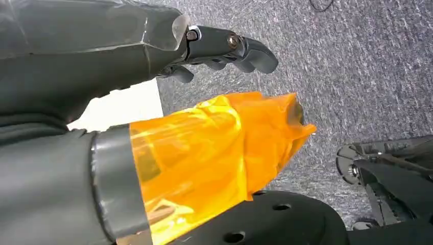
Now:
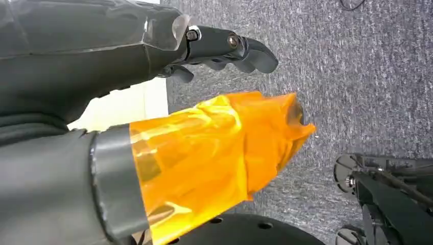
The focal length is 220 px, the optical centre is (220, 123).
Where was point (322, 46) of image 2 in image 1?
[303, 48]
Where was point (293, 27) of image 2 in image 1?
[273, 35]
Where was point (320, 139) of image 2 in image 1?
[318, 136]
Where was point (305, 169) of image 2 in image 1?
[308, 168]
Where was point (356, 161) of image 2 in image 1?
[356, 150]
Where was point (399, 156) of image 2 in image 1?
[395, 139]
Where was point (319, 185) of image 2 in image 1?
[325, 182]
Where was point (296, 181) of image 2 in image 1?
[302, 182]
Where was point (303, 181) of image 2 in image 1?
[308, 181]
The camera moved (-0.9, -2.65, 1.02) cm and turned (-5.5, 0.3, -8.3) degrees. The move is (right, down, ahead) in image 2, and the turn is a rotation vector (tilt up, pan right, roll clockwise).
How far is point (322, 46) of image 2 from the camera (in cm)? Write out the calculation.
Same point in image 1: (303, 48)
Lens distortion: small
With the camera's turn undone = (303, 48) rotated by (5.5, -0.3, 8.3) degrees = (316, 37)
Shift in y = 37 − 46 = -9 px, too small to triangulate
Depth ≈ 52.3 cm
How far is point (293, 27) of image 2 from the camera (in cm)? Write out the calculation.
Same point in image 1: (273, 35)
Lens distortion: small
With the camera's turn undone = (273, 35) rotated by (5.5, -0.3, 8.3) degrees = (288, 19)
Shift in y = 19 − 27 = -8 px, too small to triangulate
Depth ≈ 57.1 cm
